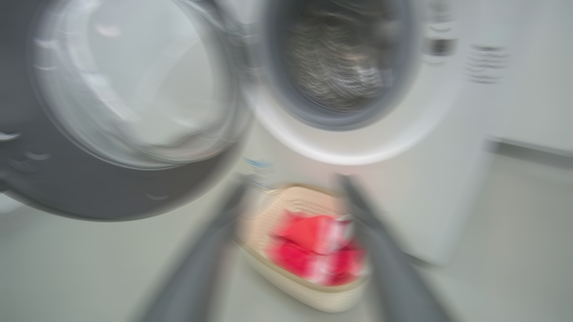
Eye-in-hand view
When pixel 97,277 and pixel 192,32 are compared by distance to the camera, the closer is pixel 192,32.
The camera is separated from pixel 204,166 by 43.9 cm.
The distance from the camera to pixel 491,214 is 60.2 cm.
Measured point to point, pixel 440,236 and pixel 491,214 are 31.2 cm apart.
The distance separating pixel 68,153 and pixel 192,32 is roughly 25.5 cm.
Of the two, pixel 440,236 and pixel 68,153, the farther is pixel 440,236.
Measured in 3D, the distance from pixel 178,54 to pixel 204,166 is 19.6 cm.
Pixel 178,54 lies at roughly 34.6 cm from the camera.
